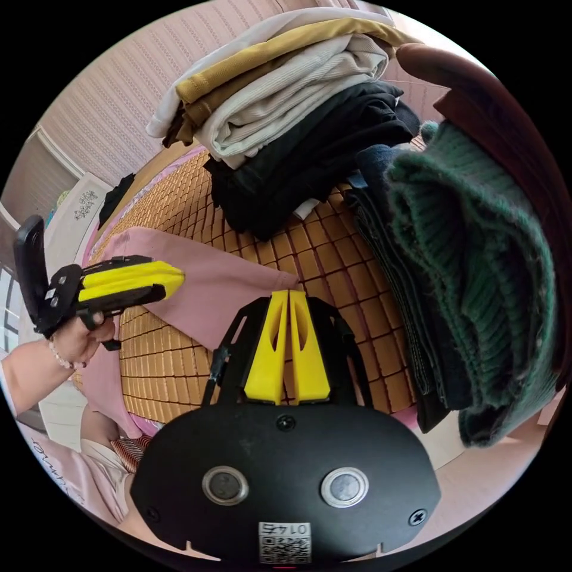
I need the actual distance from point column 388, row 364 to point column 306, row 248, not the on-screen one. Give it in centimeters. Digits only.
18.1

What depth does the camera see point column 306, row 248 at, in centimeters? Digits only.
23.0

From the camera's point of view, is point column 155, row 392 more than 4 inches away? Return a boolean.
True

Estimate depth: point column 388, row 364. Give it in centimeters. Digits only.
15.7

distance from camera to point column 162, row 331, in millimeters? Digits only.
250

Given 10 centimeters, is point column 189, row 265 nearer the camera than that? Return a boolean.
False

